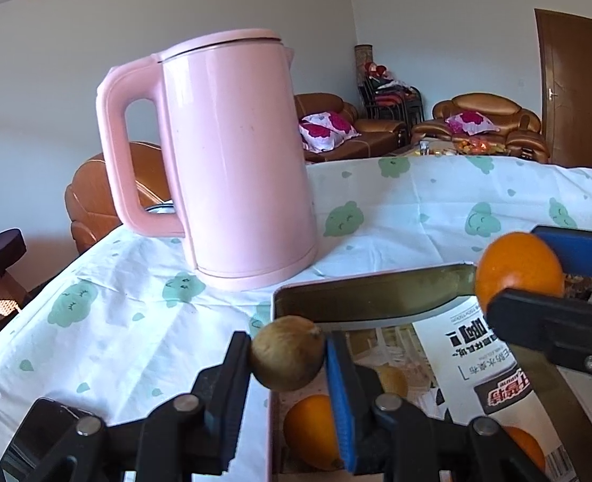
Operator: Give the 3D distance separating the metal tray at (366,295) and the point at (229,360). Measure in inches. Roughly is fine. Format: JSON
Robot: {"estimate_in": 6}
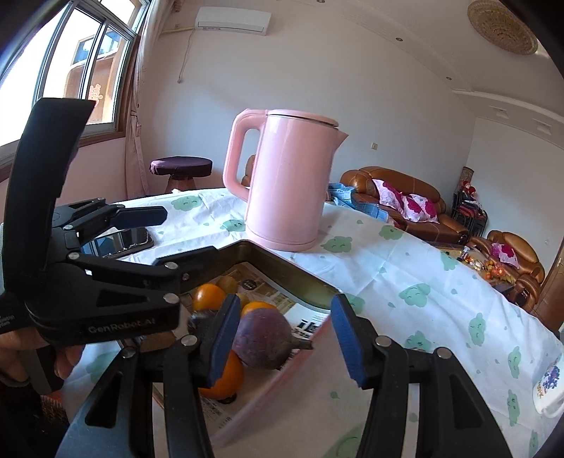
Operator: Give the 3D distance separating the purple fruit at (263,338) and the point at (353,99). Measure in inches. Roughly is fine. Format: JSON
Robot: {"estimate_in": 113}
